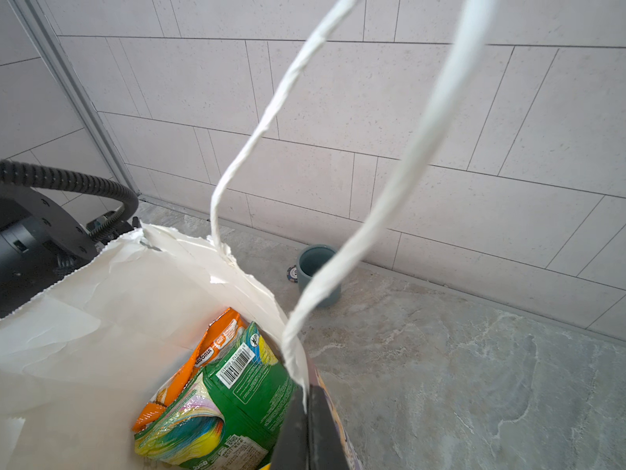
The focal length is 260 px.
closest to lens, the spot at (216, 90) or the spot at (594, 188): the spot at (594, 188)
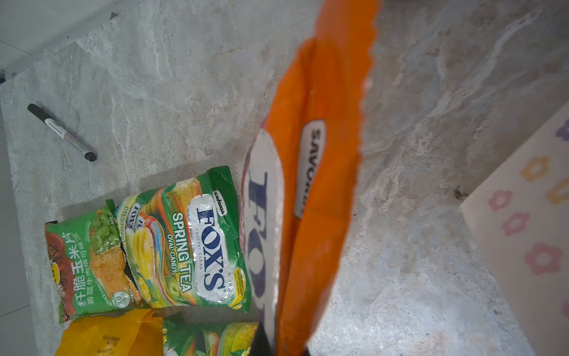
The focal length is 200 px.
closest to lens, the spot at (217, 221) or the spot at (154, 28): the spot at (217, 221)
